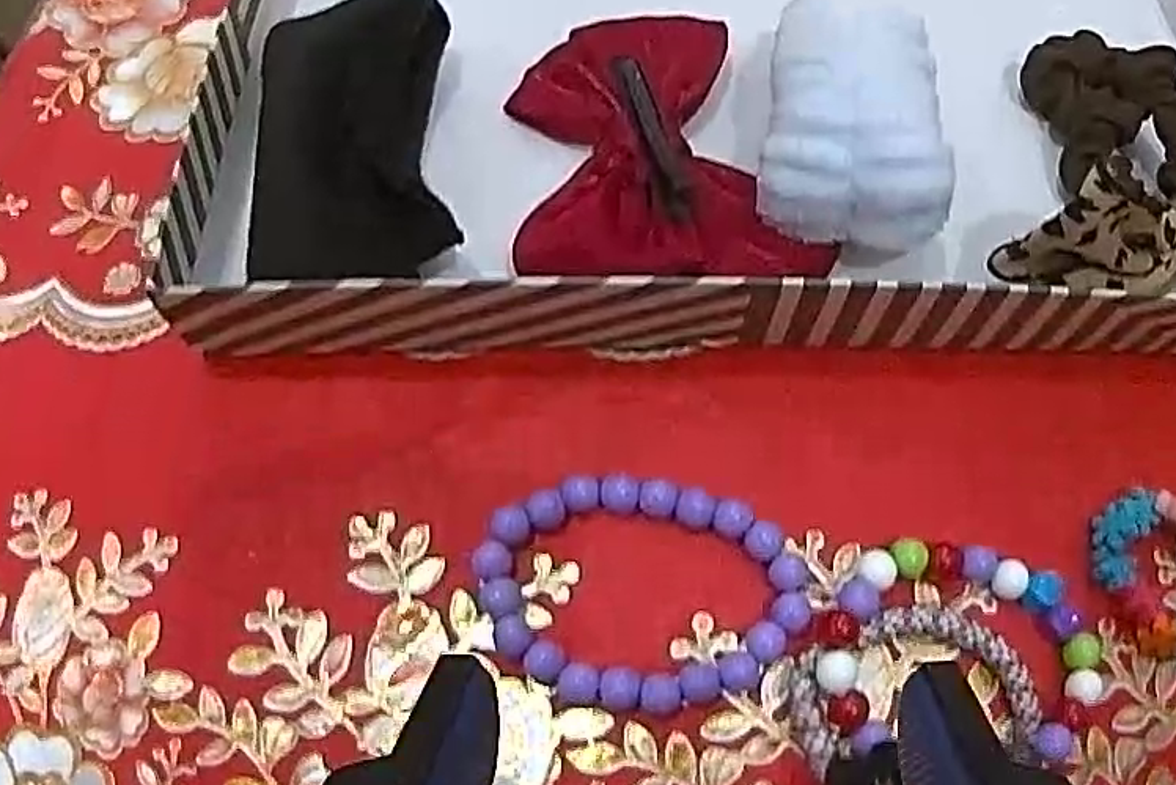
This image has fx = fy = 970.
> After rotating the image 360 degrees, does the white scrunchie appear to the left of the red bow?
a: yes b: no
b: no
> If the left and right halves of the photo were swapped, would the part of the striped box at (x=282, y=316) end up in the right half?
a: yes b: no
a: yes
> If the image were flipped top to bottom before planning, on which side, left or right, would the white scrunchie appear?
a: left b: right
b: right
